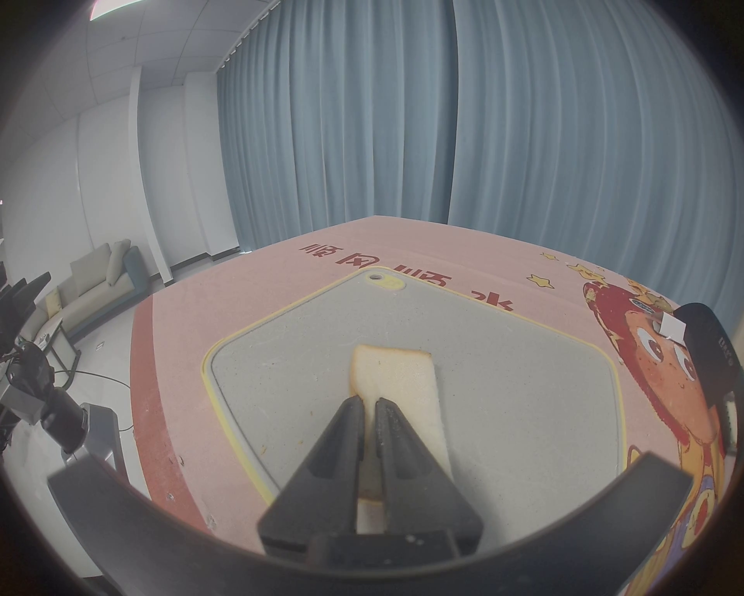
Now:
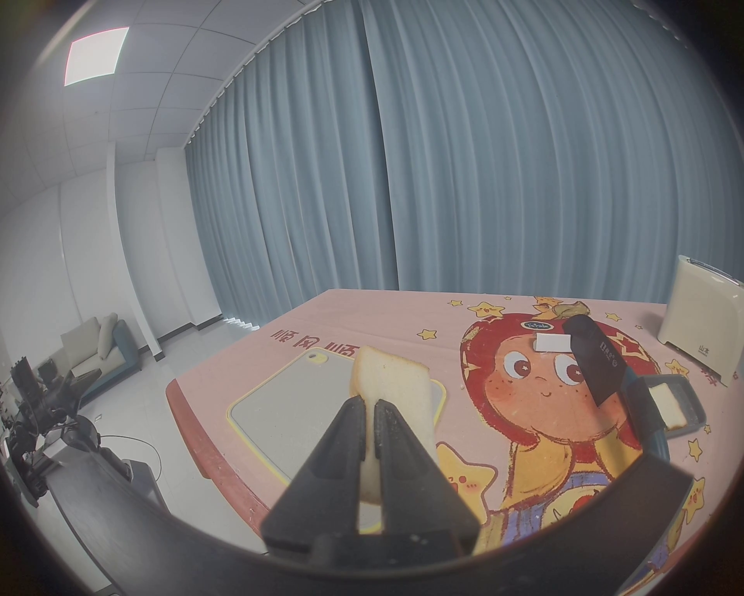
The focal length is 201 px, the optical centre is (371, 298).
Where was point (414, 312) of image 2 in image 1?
[505, 253]
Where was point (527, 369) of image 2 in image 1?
[660, 352]
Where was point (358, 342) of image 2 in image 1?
[446, 271]
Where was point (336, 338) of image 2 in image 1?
[407, 262]
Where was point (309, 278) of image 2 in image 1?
[340, 212]
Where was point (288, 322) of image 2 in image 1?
[322, 238]
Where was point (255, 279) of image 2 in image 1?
[279, 211]
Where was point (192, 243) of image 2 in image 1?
[215, 171]
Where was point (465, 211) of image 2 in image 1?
[539, 169]
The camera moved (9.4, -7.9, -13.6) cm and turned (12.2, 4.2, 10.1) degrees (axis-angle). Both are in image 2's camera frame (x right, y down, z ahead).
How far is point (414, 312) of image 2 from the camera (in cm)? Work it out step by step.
In image 1: (505, 253)
Lens distortion: too large to triangulate
Depth by eye ~ 45.9 cm
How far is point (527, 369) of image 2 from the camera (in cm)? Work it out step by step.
In image 1: (660, 352)
Lens distortion: too large to triangulate
Depth by eye ~ 23.1 cm
